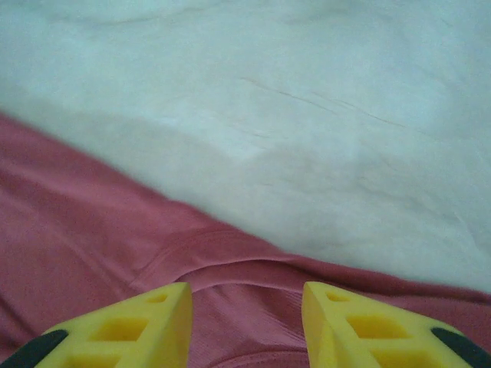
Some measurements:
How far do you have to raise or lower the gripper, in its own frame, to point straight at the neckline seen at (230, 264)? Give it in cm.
down 4.7 centimetres
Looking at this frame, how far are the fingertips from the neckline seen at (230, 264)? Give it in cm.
8.4 centimetres
